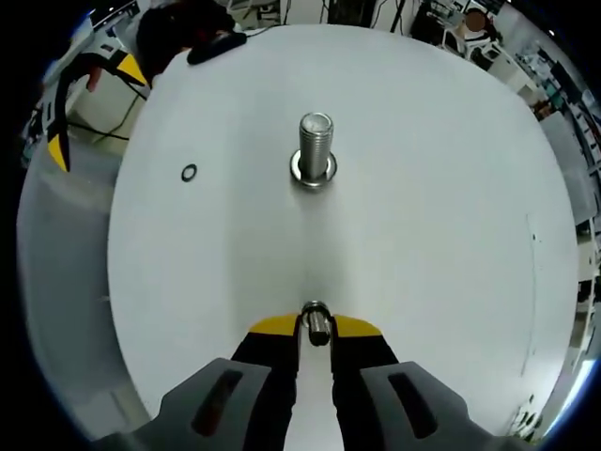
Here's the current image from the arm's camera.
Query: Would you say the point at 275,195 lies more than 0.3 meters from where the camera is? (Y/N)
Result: N.
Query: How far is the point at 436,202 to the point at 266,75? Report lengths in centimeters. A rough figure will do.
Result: 24 centimeters.
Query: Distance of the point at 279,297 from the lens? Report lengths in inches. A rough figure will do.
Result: 6 inches.
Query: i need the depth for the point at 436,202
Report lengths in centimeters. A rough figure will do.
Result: 16 centimeters.
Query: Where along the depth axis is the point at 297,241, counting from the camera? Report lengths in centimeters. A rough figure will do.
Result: 15 centimeters.
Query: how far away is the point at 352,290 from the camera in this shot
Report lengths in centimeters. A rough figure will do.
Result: 14 centimeters.
